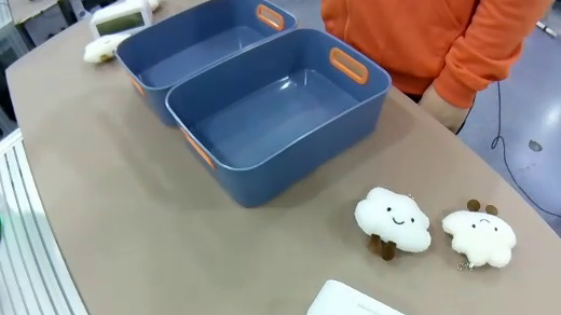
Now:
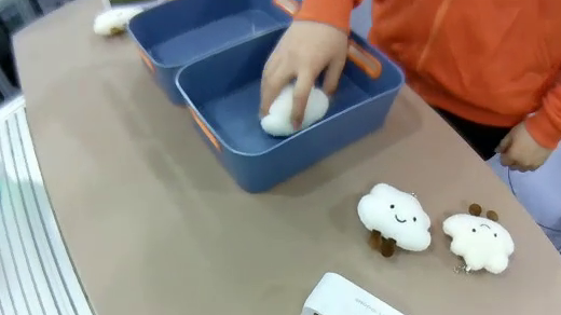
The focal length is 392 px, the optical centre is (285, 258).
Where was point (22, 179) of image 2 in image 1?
[23, 211]
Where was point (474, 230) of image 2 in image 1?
[473, 226]
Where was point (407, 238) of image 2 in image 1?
[406, 240]
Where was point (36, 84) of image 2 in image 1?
[31, 116]
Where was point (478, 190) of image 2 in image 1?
[475, 185]
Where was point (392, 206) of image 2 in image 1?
[389, 209]
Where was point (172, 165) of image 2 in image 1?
[168, 186]
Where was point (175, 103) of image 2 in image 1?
[167, 124]
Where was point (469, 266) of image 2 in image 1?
[472, 263]
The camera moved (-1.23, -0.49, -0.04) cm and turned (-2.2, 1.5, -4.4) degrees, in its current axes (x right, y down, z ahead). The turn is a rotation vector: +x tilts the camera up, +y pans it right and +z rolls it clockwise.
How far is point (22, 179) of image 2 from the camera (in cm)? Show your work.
In image 1: (23, 211)
Lens distortion: too large to triangulate
Depth by eye: about 70.5 cm
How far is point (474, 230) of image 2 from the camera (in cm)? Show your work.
In image 1: (473, 226)
Lens distortion: too large to triangulate
Depth by eye: about 46.7 cm
